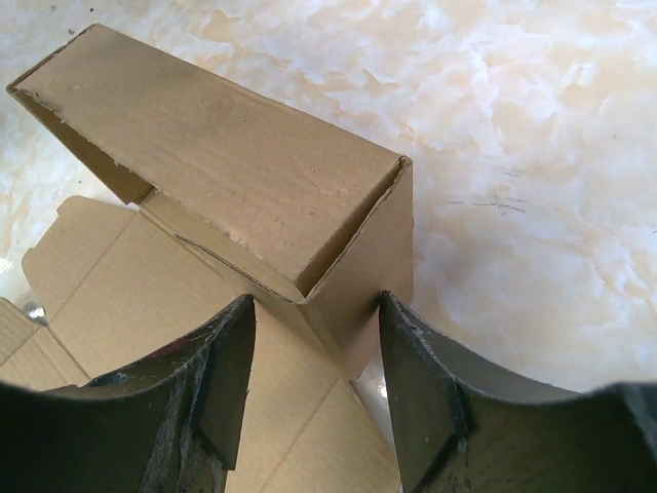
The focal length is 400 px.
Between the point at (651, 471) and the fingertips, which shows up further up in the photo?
the fingertips
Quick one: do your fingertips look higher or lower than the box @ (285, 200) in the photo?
lower
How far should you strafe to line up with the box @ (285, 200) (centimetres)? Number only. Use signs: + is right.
-0.8
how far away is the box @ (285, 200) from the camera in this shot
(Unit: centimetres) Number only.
11.4
